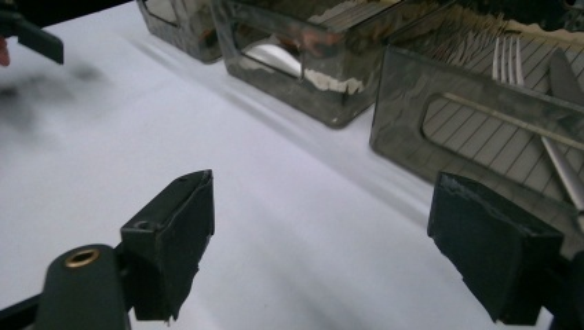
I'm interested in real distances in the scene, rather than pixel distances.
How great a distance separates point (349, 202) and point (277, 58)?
164 millimetres

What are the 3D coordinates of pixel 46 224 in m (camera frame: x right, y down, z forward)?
(-0.159, 0.038, 0.192)

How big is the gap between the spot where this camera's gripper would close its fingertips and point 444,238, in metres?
0.046

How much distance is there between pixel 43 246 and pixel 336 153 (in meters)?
0.195

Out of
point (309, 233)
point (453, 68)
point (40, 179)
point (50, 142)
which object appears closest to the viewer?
point (453, 68)

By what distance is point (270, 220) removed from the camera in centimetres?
17.9

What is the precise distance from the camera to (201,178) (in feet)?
0.290

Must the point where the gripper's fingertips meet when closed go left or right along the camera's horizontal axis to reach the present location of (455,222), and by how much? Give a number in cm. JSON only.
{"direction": "right", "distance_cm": 3.8}

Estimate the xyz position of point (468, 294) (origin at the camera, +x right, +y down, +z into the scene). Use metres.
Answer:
(0.084, 0.061, 0.140)

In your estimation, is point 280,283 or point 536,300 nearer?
point 536,300

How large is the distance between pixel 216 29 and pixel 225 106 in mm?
71

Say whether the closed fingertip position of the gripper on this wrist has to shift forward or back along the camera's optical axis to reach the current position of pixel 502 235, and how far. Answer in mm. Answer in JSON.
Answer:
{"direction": "back", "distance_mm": 45}

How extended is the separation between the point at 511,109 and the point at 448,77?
0.030 meters

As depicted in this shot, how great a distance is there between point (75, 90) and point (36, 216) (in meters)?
0.171

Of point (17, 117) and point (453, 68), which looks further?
point (17, 117)

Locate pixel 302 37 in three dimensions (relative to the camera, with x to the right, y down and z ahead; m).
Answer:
(0.007, -0.084, 0.196)

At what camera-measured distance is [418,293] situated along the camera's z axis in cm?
14.2

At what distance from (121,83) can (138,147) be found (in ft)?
0.391

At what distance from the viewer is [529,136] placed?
0.676 feet

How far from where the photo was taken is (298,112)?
0.249 meters

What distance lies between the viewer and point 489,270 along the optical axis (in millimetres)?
72

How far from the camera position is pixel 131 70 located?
1.083ft

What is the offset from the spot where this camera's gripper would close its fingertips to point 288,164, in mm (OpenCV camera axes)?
(-11, -9, 97)

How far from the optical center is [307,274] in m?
0.154

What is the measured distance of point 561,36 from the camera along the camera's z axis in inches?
11.27

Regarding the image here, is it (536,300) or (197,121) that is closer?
(536,300)

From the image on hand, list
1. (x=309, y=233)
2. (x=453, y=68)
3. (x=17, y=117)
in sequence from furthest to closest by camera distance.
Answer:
1. (x=17, y=117)
2. (x=309, y=233)
3. (x=453, y=68)
